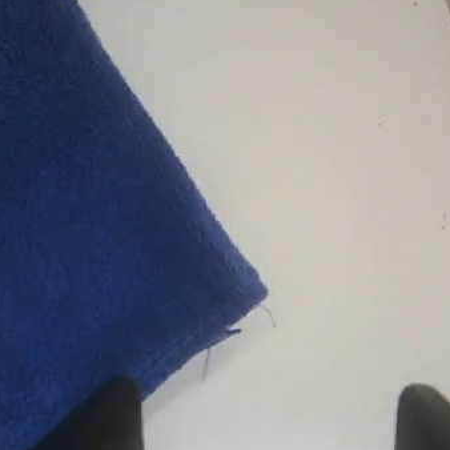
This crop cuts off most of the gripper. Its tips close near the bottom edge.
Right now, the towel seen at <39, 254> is 8.0 cm from the gripper tips.
